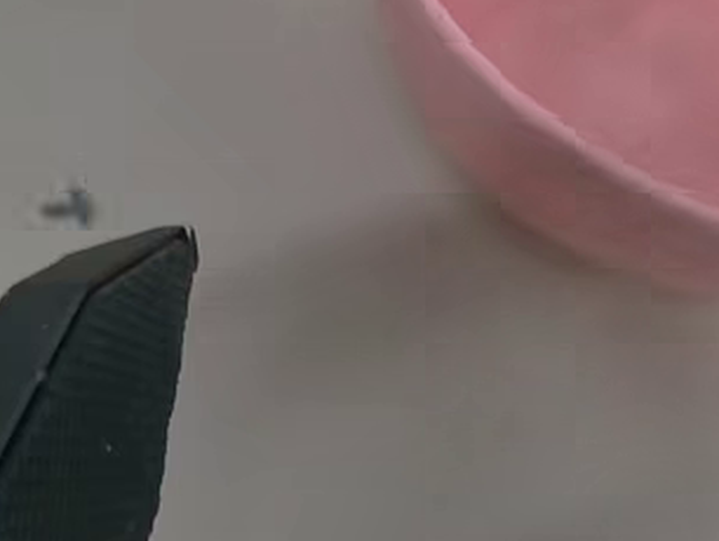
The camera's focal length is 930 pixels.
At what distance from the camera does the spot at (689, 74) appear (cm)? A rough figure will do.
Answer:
~21 cm
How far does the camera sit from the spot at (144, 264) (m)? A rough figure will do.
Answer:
~0.09 m
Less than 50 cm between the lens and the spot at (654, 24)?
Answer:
yes
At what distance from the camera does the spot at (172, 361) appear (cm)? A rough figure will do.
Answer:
~10 cm
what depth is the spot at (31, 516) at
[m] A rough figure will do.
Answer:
~0.07 m
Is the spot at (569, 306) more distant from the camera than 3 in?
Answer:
yes
